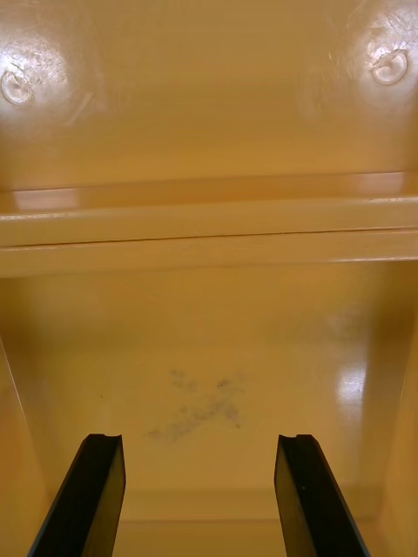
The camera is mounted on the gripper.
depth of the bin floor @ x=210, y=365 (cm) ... 25.5
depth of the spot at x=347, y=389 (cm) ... 26.2
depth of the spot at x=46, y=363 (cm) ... 25.7
